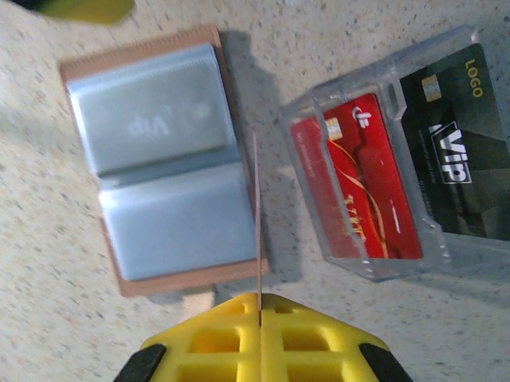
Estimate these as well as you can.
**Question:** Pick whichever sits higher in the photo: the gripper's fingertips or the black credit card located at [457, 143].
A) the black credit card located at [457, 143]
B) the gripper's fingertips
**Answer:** A

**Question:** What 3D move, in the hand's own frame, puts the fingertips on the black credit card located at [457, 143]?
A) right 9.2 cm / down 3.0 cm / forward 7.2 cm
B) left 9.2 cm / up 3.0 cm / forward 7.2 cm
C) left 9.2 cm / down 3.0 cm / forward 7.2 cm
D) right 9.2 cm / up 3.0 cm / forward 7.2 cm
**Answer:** D

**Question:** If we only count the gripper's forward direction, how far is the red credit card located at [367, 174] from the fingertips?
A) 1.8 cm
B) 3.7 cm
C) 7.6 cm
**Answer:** C

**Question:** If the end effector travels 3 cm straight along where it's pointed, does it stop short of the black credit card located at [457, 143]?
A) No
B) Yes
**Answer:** B

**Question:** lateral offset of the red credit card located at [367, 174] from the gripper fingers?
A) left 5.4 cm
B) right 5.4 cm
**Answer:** B

